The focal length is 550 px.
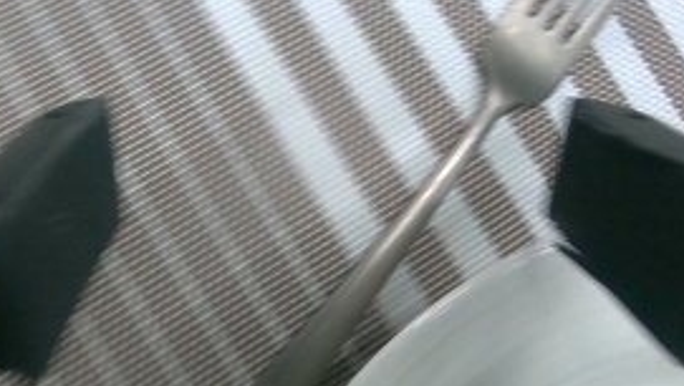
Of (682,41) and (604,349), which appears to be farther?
(682,41)

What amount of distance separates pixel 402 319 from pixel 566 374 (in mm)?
38

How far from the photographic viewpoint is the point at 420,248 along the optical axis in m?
0.14

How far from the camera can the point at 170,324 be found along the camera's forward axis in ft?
0.42

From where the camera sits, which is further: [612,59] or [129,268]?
[612,59]

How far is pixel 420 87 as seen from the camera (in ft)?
0.48

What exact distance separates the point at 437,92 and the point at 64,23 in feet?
0.32

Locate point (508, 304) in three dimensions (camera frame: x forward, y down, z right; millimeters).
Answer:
(107, 21, 31)

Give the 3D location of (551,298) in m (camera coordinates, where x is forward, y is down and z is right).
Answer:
(0.111, 0.021, 0.041)

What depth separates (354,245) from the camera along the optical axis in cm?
13.8

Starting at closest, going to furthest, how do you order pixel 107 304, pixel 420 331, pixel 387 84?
pixel 420 331 < pixel 107 304 < pixel 387 84

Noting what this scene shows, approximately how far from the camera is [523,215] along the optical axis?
147mm

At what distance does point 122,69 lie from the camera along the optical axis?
13.2 cm

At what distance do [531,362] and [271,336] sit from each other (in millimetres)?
58

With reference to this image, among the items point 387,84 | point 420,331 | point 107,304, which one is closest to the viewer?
point 420,331

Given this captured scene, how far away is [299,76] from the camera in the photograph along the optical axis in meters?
0.14

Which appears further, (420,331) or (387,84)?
(387,84)

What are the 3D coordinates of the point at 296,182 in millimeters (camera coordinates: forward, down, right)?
(137, -3, -12)

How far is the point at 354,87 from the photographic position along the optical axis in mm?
143

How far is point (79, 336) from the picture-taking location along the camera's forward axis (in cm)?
12.3

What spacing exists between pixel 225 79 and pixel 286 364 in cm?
7.1

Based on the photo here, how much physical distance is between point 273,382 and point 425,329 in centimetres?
4.5

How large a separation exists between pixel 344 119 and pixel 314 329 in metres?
0.05
